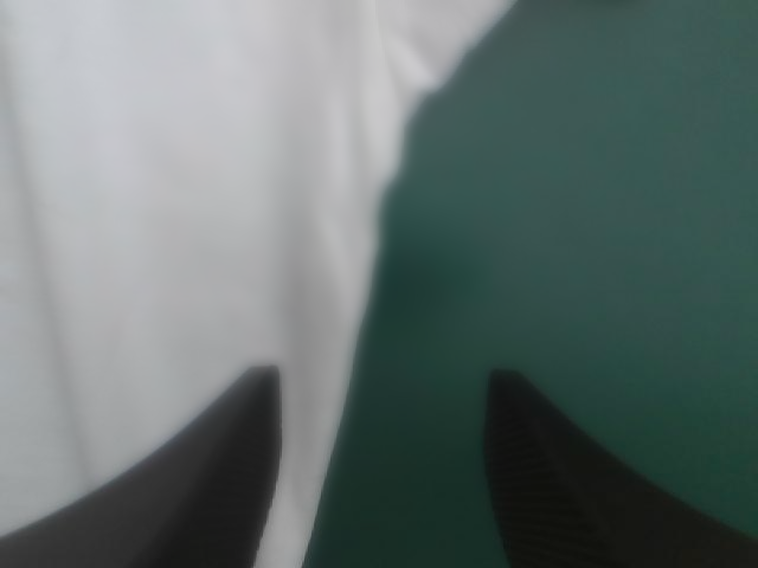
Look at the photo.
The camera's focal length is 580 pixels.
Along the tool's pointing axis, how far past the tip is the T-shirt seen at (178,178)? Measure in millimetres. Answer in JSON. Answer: {"estimate_mm": 81}
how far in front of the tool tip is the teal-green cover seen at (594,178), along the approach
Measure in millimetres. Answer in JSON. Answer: {"estimate_mm": 92}
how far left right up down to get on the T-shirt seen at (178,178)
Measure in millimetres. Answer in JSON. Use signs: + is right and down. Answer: {"right_mm": -65, "down_mm": -30}
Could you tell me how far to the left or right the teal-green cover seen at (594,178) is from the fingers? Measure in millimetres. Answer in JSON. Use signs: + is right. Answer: {"right_mm": 71}
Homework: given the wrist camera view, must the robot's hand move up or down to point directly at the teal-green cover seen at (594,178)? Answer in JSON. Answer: {"estimate": "up"}
